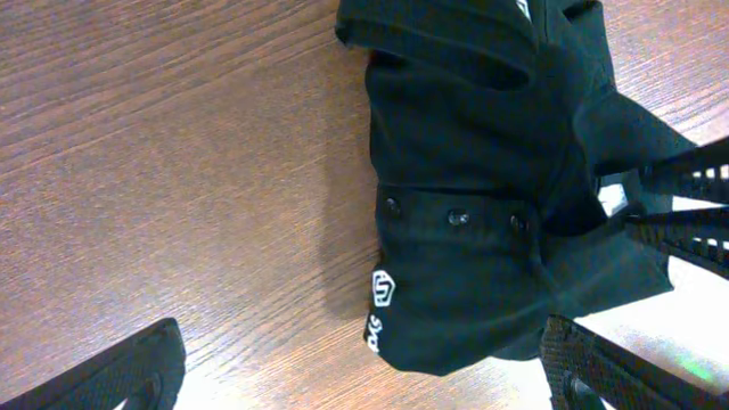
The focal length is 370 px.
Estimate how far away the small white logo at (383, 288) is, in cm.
23.6
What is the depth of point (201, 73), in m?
0.21
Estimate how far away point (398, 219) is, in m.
0.21
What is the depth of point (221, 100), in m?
0.22
